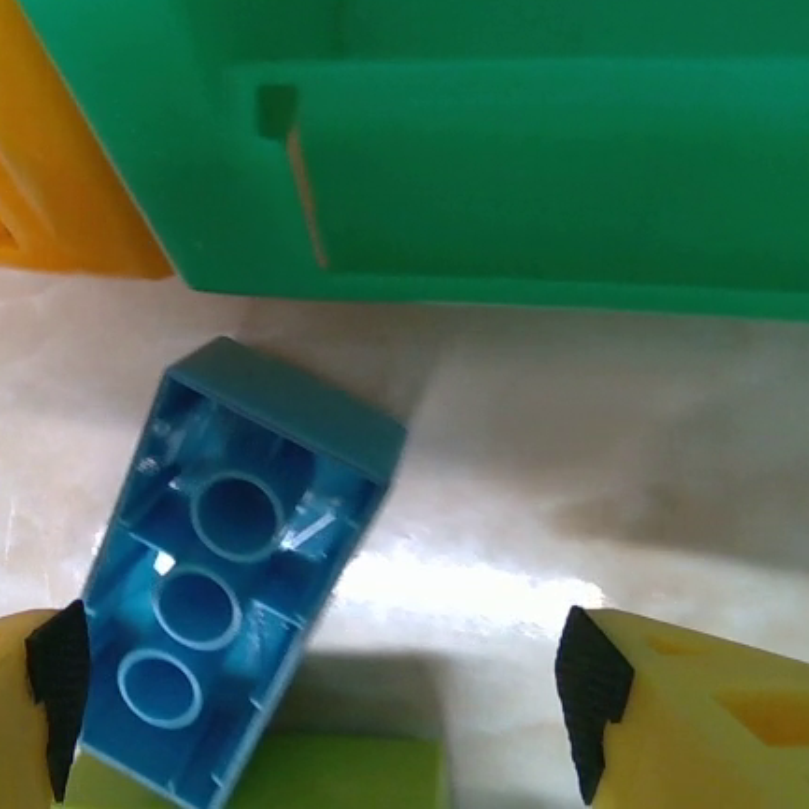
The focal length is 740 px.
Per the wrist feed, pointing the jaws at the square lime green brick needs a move down.
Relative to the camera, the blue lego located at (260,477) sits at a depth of 10 cm.
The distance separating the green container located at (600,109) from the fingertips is 7 cm.
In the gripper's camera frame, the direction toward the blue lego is up.
